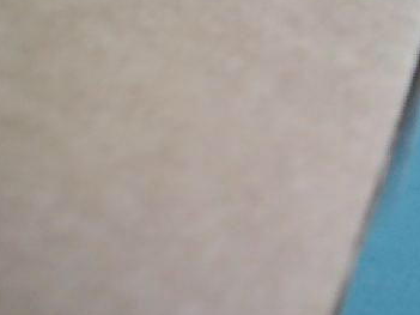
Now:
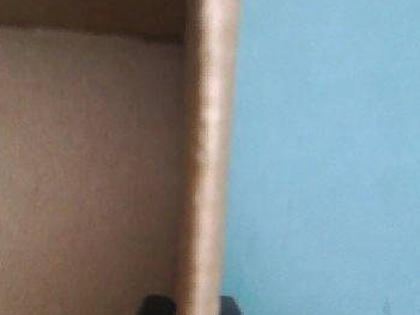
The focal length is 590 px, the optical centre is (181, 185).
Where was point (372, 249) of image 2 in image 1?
out of view
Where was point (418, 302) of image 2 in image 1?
out of view
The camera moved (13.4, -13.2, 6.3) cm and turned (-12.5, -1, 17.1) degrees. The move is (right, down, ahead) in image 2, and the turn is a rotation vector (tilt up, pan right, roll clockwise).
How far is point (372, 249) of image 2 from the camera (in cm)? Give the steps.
Same point in image 1: out of view, so can't triangulate
Estimated depth: about 19.3 cm
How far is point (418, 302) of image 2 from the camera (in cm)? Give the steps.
Same point in image 1: out of view, so can't triangulate
Estimated depth: about 19.0 cm
